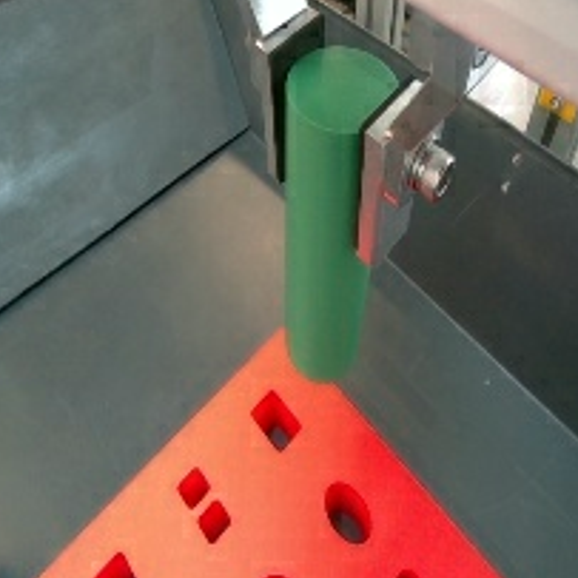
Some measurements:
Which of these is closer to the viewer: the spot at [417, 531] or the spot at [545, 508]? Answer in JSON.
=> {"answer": "spot at [417, 531]"}
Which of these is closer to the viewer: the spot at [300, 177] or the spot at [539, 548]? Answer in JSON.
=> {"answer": "spot at [300, 177]"}
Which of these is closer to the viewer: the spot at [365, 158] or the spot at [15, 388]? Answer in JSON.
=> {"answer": "spot at [365, 158]"}
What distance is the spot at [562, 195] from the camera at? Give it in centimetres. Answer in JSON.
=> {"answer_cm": 29.5}
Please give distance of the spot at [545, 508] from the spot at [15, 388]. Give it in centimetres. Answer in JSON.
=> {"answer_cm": 47.6}
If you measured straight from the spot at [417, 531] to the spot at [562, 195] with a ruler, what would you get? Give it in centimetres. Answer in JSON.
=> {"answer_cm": 20.1}
